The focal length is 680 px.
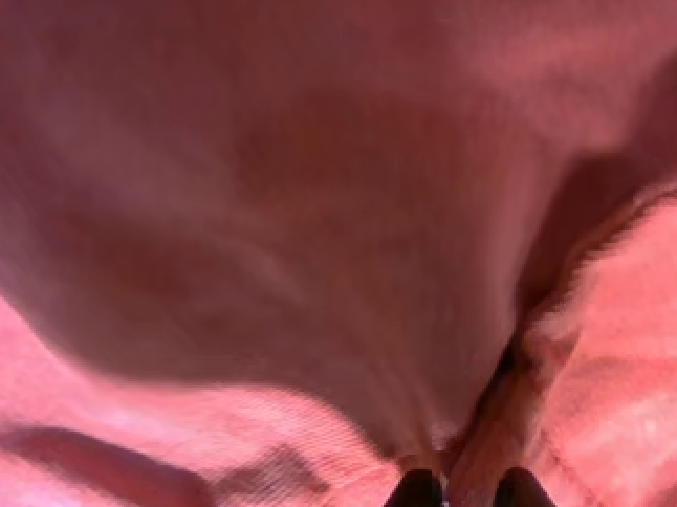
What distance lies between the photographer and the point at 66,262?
0.298 feet

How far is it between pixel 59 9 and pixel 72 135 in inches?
0.54

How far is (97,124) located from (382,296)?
0.040 meters

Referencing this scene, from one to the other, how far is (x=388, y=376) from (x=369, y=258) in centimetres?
1.9

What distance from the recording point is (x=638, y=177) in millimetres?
84

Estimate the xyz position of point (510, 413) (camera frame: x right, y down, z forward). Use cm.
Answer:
(2.6, 2.5, 10.1)

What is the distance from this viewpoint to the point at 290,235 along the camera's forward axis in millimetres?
89

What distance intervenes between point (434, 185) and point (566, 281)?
0.024m

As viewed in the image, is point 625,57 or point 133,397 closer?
point 625,57

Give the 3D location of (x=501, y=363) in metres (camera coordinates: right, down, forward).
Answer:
(0.024, 0.016, 0.099)

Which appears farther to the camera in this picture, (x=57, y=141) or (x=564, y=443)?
(x=564, y=443)

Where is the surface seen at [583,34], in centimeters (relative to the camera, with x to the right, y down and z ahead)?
(2.8, -2.5, 7.5)

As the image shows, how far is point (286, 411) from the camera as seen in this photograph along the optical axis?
0.333 ft

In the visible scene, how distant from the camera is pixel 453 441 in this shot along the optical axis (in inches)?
4.08

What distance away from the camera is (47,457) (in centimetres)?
10.7

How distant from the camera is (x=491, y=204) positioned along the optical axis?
0.086 m

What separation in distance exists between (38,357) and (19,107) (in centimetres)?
3.5

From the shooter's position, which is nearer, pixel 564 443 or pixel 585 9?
pixel 585 9

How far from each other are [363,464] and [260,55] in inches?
2.45

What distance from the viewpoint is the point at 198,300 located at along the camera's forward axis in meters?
0.094

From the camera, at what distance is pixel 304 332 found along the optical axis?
3.77 inches
